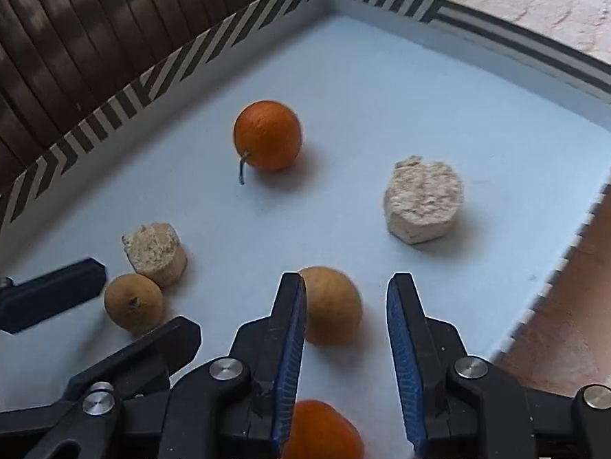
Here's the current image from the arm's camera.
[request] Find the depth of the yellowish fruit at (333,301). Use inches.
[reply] Around 5.1 in
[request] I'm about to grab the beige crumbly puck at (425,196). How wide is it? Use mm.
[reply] Around 29 mm
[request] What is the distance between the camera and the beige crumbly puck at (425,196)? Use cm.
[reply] Around 15.6 cm
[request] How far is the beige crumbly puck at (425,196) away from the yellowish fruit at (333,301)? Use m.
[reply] Around 0.053 m
